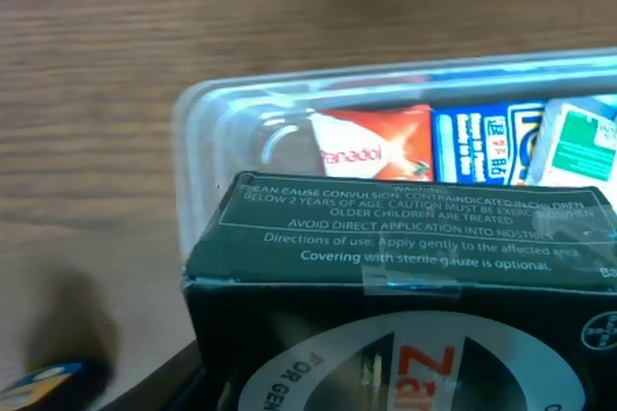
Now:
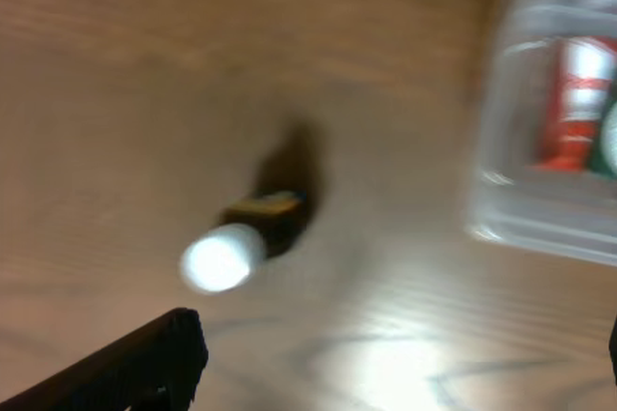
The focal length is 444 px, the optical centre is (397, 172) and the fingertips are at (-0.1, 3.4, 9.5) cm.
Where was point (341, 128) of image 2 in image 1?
[110, 273]
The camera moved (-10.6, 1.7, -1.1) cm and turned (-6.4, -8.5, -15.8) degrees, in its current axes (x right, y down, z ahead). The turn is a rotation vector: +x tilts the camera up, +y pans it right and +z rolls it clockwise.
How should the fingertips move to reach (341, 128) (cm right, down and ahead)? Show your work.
Match in image 1: (110, 273)
Lens distortion: small
With the camera's turn undone = (110, 273) rotated by (6.4, 8.5, 15.8) degrees = (189, 151)
Disparity in x = 189 - 341 = -152 px
Pixels from centre = 189 - 397 = -208 px
Depth = (focal length * move right - pixels from centre * move ahead) / disparity = (444 * (-10.6) - (-208) * (-1.1)) / (-152) = (-4706.4 - 228.8) / (-152) = -4935.2 / (-152) = 32.5 cm
Right of the camera = (x - centre x) * depth / focal length = (341 - 397) * 32.5 / 444 = -4.1 cm
Down from the camera = (y - centre y) * depth / focal length = (128 - 172) * 32.5 / 444 = -3.2 cm
Offset = (right, down, depth) - fingertips = (-4.1, -3.2, 32.5) - (-0.1, 3.4, 9.5) = (-4.0, -6.6, 23.0) cm
Between the fingers? no
